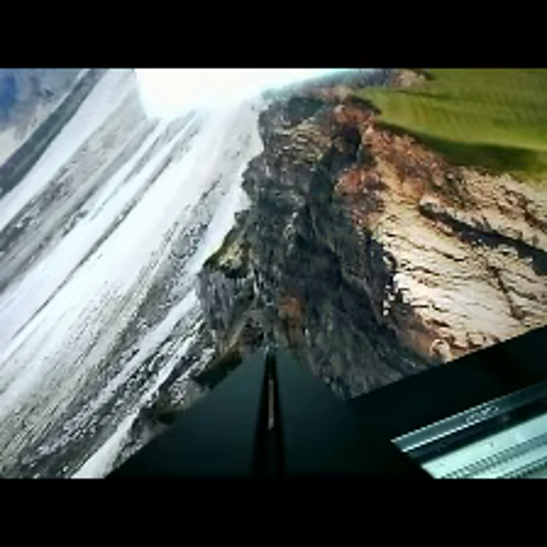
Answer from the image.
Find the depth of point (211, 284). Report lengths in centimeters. 44.0 cm, roughly.
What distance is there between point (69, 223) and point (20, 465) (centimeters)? Around 17.5 cm.
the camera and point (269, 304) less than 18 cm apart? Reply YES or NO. NO
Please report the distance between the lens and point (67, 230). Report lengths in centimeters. Estimated at 42.5 cm.
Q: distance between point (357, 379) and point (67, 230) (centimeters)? My estimate is 24.5 cm.
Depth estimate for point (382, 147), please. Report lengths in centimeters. About 46.7 cm.
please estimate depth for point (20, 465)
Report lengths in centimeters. 41.2 cm from the camera.
